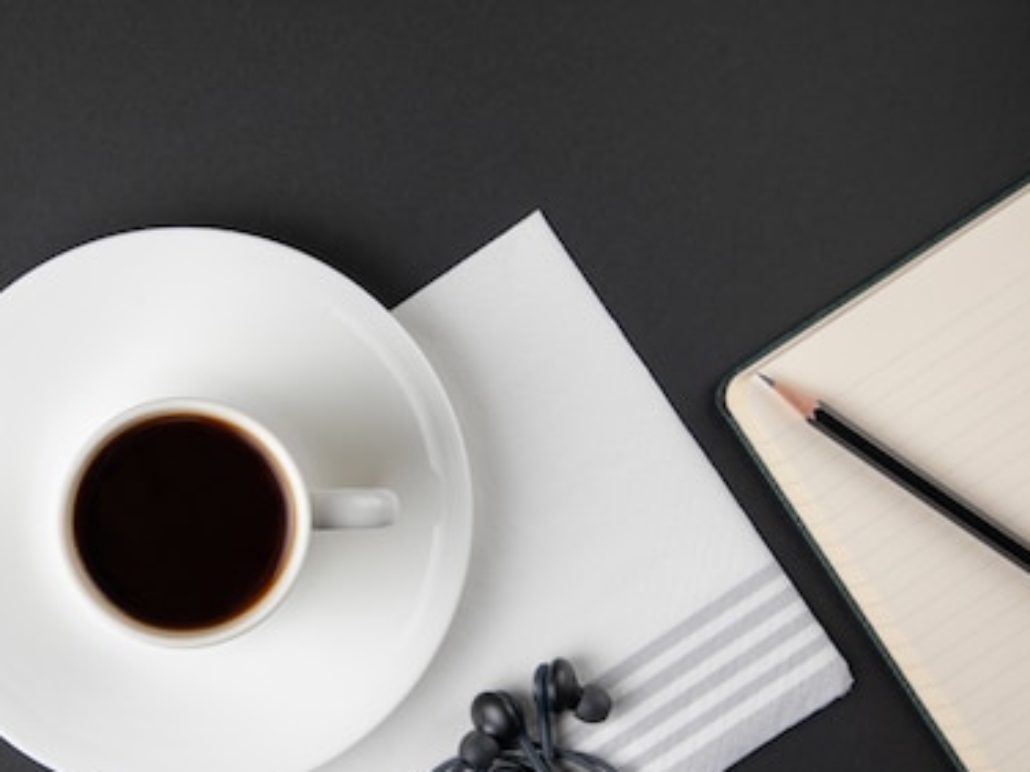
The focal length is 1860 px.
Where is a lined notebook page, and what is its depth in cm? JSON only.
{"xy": [1023, 458], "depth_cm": 54.8}
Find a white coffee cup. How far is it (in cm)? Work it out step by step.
Location: (198, 521)
Endpoints: (64, 526), (395, 510)
Span in pixels = sqrt((395 - 64)^2 + (526 - 510)^2) = 331 px
True span ≈ 8.9 cm
Distance = focal length * true span / span in pixels = 1860 * 8.9 / 331 = 50.0 cm
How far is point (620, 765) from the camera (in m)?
0.551
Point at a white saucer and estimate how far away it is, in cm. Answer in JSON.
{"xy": [121, 365], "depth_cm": 51.4}
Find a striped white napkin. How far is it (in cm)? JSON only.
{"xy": [560, 587], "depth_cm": 54.7}
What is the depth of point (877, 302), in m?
0.549
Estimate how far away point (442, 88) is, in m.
0.560
